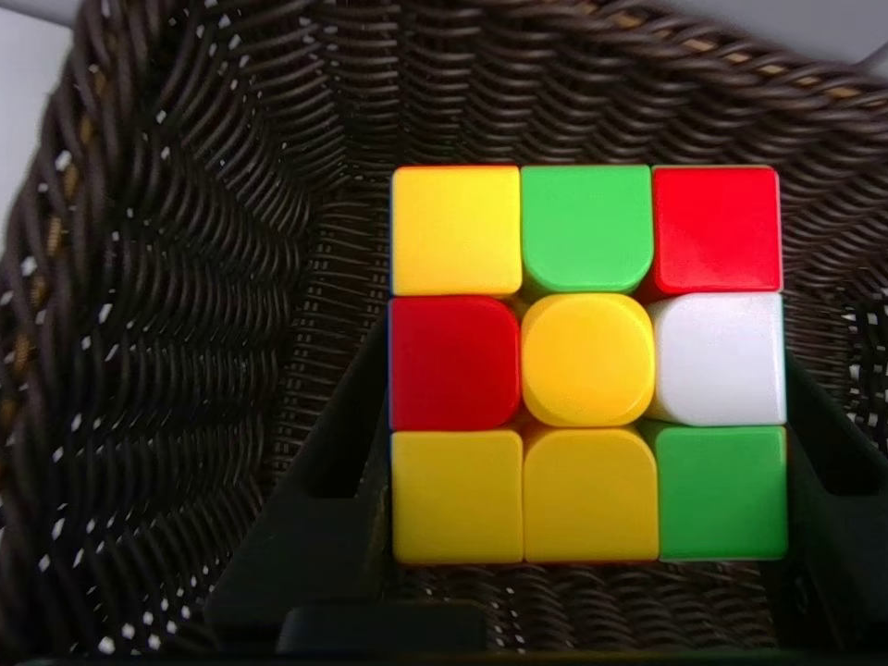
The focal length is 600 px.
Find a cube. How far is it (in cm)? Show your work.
Position in the image: (587, 363)
Opposite edges: (521, 360), (655, 360)
Size in the image = 655 - 521 = 134 px
True size ≈ 1.8 cm
Depth = focal length · true size / size in the image = 600 · 1.8 / 134 = 8.1 cm
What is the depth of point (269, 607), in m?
0.06
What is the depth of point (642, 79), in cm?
16.1
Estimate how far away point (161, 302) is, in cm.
15.3
